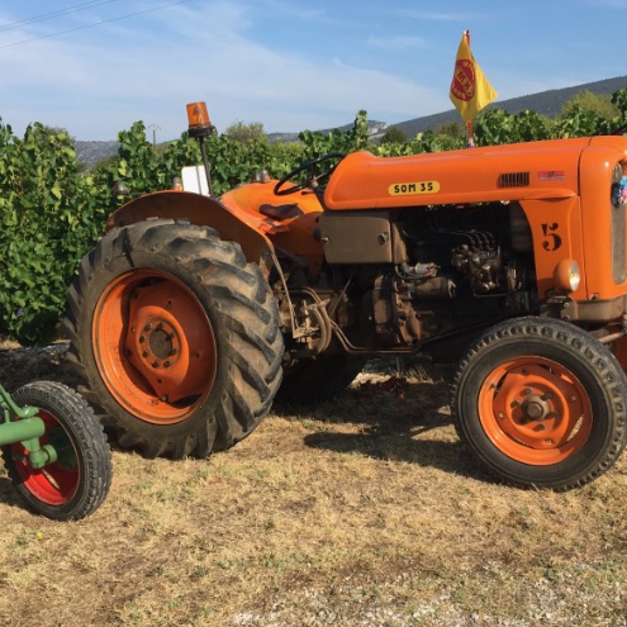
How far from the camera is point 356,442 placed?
15.6 ft

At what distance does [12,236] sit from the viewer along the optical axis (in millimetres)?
7100

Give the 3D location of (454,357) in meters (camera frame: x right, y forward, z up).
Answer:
(0.80, 4.85, -0.25)

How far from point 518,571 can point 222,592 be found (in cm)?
106

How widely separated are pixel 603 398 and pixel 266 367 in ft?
5.32

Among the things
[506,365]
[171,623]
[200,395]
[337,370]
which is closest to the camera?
[171,623]

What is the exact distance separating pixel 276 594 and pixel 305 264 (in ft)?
7.71

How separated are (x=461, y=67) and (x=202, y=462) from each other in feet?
14.7

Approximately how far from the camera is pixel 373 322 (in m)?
4.75

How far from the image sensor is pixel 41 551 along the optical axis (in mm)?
3532

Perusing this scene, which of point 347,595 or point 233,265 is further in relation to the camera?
point 233,265

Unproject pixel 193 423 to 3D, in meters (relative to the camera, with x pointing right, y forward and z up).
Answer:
(-0.63, 4.49, -0.58)

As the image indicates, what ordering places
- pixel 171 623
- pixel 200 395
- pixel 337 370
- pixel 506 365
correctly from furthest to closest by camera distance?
1. pixel 337 370
2. pixel 200 395
3. pixel 506 365
4. pixel 171 623

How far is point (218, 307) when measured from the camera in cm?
434

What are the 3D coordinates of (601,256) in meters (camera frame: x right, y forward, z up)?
(1.36, 4.04, 0.27)

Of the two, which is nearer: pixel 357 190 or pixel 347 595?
pixel 347 595

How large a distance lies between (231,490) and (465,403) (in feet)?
3.91

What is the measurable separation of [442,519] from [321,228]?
176cm

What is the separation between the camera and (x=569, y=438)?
3.87m

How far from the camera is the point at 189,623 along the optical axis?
2.84 meters

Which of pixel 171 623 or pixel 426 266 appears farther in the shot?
pixel 426 266

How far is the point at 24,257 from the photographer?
23.5 ft

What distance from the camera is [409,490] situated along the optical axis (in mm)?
3948
